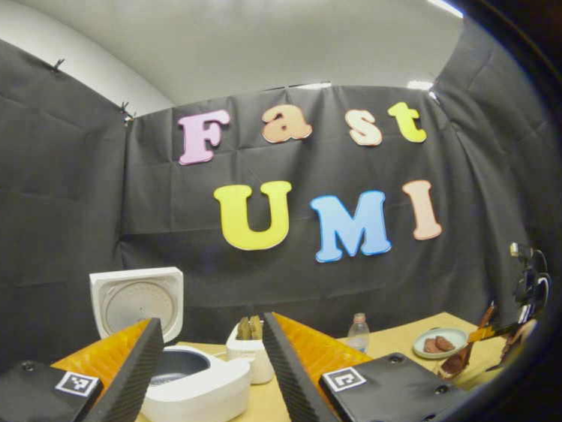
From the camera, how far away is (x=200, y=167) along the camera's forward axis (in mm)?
1150

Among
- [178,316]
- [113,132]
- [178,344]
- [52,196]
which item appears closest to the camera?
[178,316]

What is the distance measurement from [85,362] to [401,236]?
47.84 inches

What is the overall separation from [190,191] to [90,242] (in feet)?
1.91

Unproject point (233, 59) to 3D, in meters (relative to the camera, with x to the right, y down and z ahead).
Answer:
(-0.391, -2.004, 2.245)

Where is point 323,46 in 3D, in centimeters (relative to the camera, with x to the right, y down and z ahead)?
(62.8, -194.6, 197.2)

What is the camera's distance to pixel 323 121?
1210 mm

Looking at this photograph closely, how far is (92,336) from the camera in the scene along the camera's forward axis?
27.62 inches

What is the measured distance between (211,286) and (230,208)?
415 millimetres

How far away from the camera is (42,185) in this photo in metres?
0.61

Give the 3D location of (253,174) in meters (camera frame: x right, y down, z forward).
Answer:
(-0.129, -0.197, 1.129)

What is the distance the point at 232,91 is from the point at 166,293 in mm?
3106

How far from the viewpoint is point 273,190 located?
1087mm

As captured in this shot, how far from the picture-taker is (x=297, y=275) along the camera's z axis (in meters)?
1.02

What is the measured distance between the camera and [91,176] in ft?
3.02

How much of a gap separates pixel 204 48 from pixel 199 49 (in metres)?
0.07

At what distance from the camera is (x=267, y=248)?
104.0cm

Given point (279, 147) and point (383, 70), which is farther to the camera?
point (383, 70)

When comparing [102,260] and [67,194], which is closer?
[67,194]

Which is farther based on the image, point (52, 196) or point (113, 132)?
point (113, 132)

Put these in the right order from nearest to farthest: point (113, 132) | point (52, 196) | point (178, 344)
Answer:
1. point (52, 196)
2. point (178, 344)
3. point (113, 132)

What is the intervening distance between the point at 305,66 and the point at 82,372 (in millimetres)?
3056

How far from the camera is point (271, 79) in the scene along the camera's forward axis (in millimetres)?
2598
